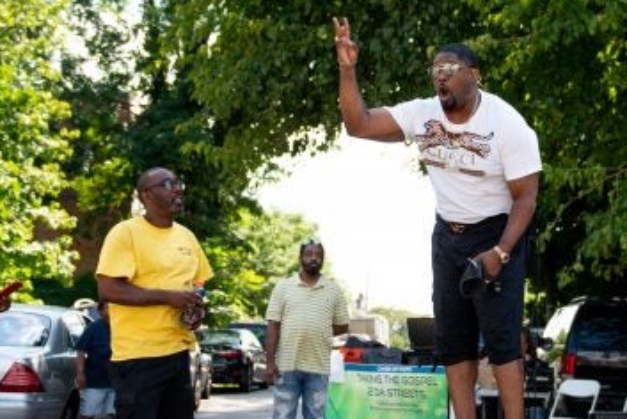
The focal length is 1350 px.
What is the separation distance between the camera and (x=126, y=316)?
7.12m

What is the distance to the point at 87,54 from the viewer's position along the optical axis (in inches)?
1746

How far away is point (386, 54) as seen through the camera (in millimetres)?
17341

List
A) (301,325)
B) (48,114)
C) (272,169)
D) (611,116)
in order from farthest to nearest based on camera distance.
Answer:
(48,114) > (272,169) > (611,116) > (301,325)

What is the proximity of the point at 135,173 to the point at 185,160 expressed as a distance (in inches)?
168

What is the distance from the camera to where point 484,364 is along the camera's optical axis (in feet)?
45.9

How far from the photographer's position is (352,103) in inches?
246

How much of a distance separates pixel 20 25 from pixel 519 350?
31.3 meters

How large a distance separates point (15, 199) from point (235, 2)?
10138 mm

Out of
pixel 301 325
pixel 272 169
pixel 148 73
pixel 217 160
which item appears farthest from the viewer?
pixel 148 73

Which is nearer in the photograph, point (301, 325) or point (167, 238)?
point (167, 238)

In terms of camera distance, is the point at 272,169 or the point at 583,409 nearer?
the point at 583,409

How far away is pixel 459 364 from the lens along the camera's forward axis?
6.56 m

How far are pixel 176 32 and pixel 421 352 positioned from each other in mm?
8134

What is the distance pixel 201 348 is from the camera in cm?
2802

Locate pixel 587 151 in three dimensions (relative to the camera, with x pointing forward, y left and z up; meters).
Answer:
(14.51, -2.97, 0.63)

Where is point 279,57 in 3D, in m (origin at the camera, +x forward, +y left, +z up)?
(18.11, 0.45, 2.03)

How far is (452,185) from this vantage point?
6.41m

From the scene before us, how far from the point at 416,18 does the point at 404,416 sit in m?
7.20

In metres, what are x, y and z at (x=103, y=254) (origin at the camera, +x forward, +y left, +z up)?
(6.99, 1.06, -0.23)

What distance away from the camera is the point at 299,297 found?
11.0 meters

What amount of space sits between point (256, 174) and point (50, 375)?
9.27 m

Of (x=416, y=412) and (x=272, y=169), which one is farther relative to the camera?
(x=272, y=169)
